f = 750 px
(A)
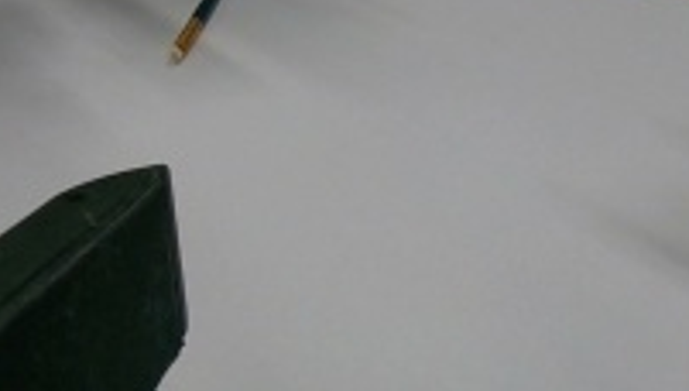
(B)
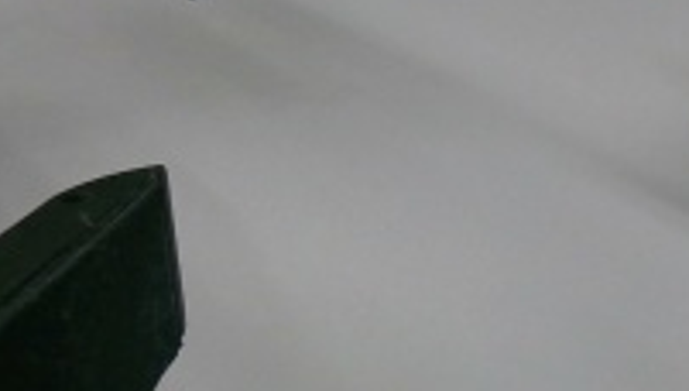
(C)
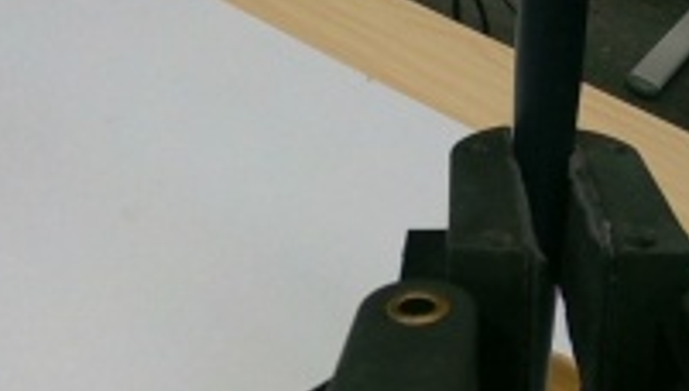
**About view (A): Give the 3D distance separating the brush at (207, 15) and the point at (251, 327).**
24.9 centimetres

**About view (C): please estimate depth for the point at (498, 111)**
42.6 centimetres

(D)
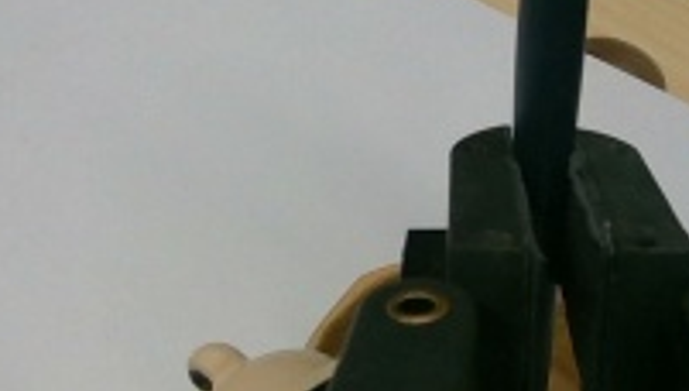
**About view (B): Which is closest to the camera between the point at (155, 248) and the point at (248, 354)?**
the point at (155, 248)

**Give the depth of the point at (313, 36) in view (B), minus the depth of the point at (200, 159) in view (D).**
9.5 centimetres

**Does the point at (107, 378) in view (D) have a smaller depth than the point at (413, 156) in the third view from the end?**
yes

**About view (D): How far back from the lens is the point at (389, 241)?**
24.2 centimetres

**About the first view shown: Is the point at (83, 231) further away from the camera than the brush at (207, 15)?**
no

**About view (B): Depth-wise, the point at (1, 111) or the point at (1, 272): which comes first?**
the point at (1, 272)

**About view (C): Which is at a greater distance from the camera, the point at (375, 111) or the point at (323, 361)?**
the point at (375, 111)

